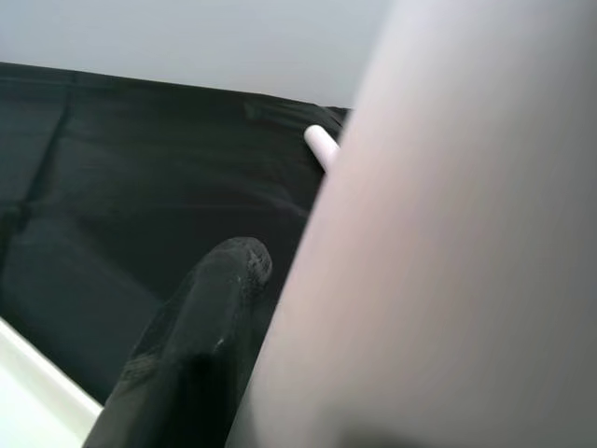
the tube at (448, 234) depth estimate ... 68mm
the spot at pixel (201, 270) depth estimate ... 76mm
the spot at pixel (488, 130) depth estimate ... 72mm
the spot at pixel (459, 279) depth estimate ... 63mm
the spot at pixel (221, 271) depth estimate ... 73mm
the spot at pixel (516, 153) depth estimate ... 66mm
